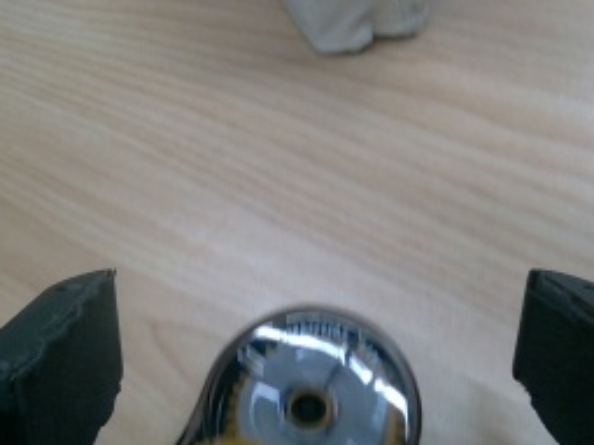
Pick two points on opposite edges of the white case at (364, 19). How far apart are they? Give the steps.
Actual size ≈ 4.9 cm
Opposite edges: (294, 19), (427, 19)
Apparent size = 427 − 294 = 133 px
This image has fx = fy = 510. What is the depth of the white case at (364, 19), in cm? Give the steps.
Depth = focal length × actual size / apparent size = 510 × 4.9 / 133 = 18.8 cm
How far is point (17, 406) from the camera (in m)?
0.061
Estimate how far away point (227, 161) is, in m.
0.172
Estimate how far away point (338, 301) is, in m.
0.139
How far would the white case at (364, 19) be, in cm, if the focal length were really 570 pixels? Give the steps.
Depth = focal length × actual size / apparent size = 570 × 4.9 / 133 = 21.0 cm
